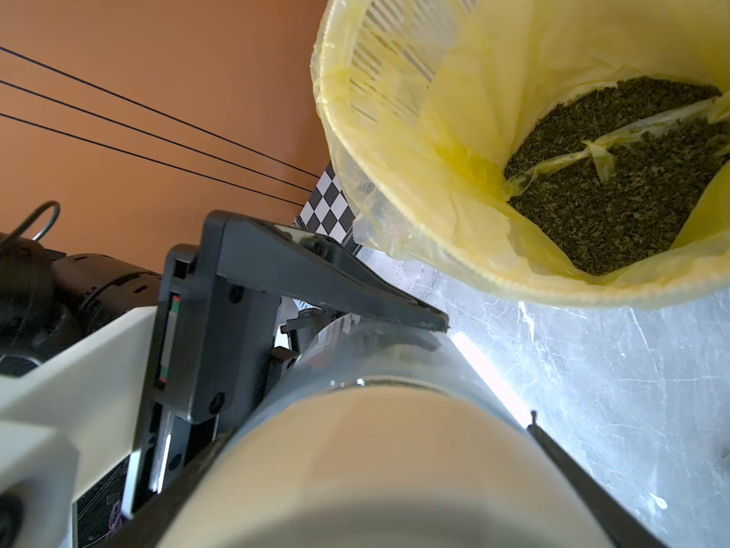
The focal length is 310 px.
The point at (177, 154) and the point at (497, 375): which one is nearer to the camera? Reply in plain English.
The nearer one is the point at (497, 375).
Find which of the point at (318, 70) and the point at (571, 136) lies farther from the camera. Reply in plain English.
The point at (571, 136) sits farther back.
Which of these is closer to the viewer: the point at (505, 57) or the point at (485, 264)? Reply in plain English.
The point at (485, 264) is nearer.
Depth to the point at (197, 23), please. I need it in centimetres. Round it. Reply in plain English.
I'd say 44cm.
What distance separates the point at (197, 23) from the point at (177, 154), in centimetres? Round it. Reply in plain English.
It comes to 18cm.
